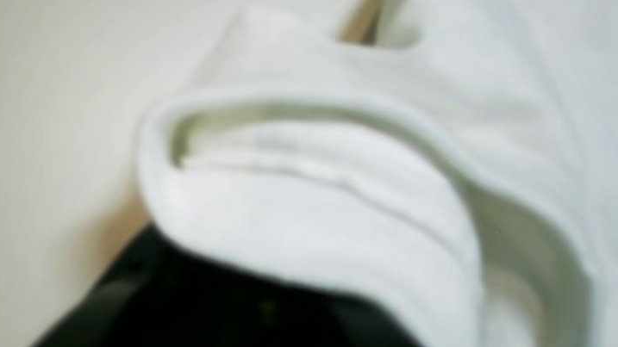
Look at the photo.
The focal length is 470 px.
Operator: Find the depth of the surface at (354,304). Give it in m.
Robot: 0.08 meters
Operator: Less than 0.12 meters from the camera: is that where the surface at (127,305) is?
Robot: yep
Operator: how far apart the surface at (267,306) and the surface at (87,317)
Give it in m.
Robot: 0.04 meters
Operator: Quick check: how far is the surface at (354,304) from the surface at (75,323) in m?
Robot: 0.05 meters
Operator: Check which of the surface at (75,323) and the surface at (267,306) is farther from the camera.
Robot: the surface at (267,306)
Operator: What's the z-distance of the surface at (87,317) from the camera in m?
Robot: 0.07 meters
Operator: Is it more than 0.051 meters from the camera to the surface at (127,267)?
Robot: yep
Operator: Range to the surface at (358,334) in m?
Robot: 0.07 meters
